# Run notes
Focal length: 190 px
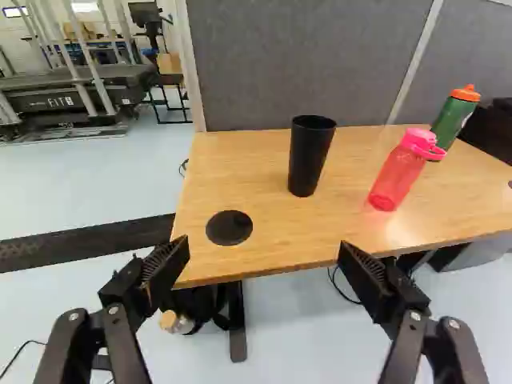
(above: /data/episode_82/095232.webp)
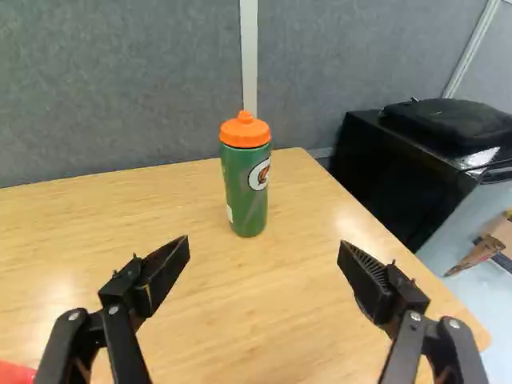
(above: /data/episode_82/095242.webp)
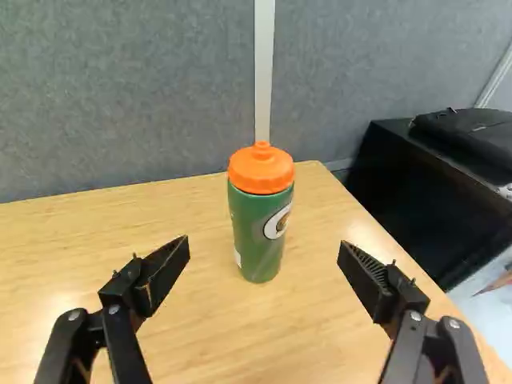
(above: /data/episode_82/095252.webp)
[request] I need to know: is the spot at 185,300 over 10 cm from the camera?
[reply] Yes.
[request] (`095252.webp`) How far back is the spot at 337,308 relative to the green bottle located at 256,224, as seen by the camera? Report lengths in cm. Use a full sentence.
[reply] Relative to the green bottle located at 256,224, the spot at 337,308 is further back by 7.2 cm.
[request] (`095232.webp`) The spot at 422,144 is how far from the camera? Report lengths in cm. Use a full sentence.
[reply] The distance between the camera and the spot at 422,144 comes out to 33.1 cm.
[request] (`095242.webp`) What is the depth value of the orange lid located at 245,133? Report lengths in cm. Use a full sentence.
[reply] The distance between the camera and the orange lid located at 245,133 comes out to 24.7 cm.
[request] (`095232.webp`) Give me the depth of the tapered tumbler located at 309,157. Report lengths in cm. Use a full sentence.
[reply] The camera sees the tapered tumbler located at 309,157 at a depth of 38.2 cm.
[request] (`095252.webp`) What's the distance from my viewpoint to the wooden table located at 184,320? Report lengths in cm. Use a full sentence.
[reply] The scene depth at the wooden table located at 184,320 is 26.8 cm.
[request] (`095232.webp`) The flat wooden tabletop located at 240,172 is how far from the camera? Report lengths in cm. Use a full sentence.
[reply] Relative to the camera, the flat wooden tabletop located at 240,172 sits at a depth of 53.8 cm.
